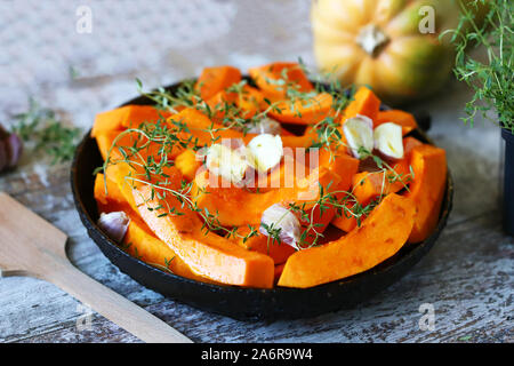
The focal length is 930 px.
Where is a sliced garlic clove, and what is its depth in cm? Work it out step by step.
Position in the image: (281, 225)
Opposite edges: (264, 212), (299, 240)
Size in the image = √((299 − 264)² + (240 − 212)²) = 45 px
True size ≈ 2.7 cm
Distance = focal length × true size / size in the image = 930 × 2.7 / 45 = 55.8 cm
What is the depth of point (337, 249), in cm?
55.2
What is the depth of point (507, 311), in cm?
60.2
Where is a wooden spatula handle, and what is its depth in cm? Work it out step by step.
Position in the image: (112, 304)
Opposite edges: (53, 267), (190, 342)
Size in the image = √((190 − 53)² + (342 − 267)²) = 156 px
True size ≈ 10.0 cm
Distance = focal length × true size / size in the image = 930 × 10.0 / 156 = 59.6 cm
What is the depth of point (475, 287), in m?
0.62
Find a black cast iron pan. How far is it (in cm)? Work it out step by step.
Position in the image: (232, 293)
Opposite edges: (85, 224), (396, 279)
Size in the image = √((396 − 85)² + (279 − 224)²) = 316 px
True size ≈ 18.8 cm
Distance = focal length × true size / size in the image = 930 × 18.8 / 316 = 55.3 cm
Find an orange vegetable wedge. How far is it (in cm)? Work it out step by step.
Position in the image: (255, 200)
Opposite edges: (195, 203), (336, 185)
Size in the image = √((336 − 195)² + (203 − 185)²) = 142 px
True size ≈ 8.7 cm
Distance = focal length × true size / size in the image = 930 × 8.7 / 142 = 57.0 cm
